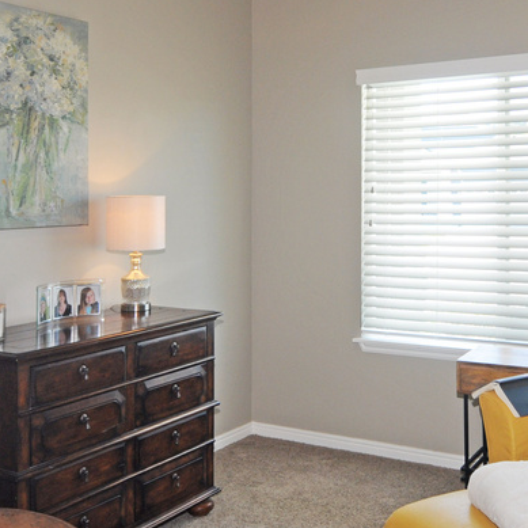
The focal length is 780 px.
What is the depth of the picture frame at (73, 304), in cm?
348.2
